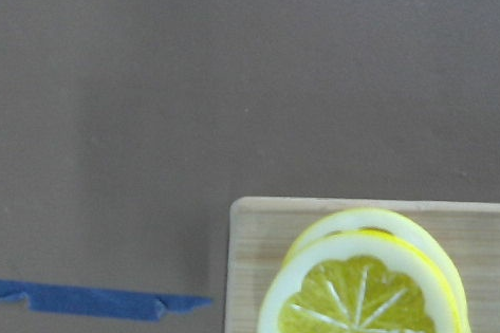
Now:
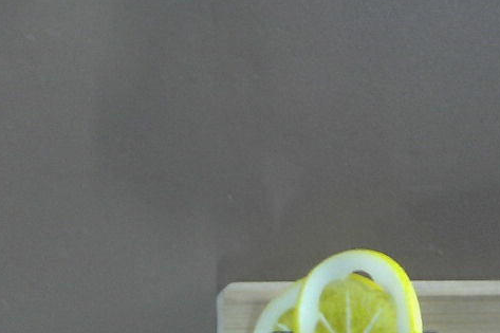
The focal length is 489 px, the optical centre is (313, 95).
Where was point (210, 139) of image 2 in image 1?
[228, 49]
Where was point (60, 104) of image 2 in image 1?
[71, 8]
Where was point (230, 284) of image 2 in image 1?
[245, 197]
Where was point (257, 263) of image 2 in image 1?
[272, 178]
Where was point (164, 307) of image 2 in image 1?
[173, 219]
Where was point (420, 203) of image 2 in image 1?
[445, 123]
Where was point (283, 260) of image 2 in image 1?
[300, 176]
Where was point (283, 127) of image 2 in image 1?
[305, 40]
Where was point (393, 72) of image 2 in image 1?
out of view
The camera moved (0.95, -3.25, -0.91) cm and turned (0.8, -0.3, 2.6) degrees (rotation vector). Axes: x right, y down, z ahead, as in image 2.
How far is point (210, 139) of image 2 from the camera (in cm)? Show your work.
In image 1: (228, 49)
Lens distortion: small
Corrected for the turn = (228, 49) rotated by (-0.8, 0.3, -2.6) degrees = (229, 60)
Parallax in y = 60 - 139 = -79 px
Pixels from centre = 60 - 95 = -35 px
Depth = (focal length · move down - pixels from centre · move ahead) / parallax = (489 · (-3.25) - (-35) · (-0.91)) / (-79) = (-1589.25 - 31.85) / (-79) = -1621.1 / (-79) = 20.5 cm
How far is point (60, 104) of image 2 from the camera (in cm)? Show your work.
In image 1: (71, 8)
Lens distortion: small
Corrected for the turn = (71, 8) rotated by (-0.8, 0.3, -2.6) degrees = (71, 26)
Parallax in y = 26 - 104 = -78 px
Pixels from centre = 26 - 95 = -69 px
Depth = (focal length · move down - pixels from centre · move ahead) / parallax = (489 · (-3.25) - (-69) · (-0.91)) / (-78) = (-1589.25 - 62.79) / (-78) = -1652.04 / (-78) = 21.2 cm
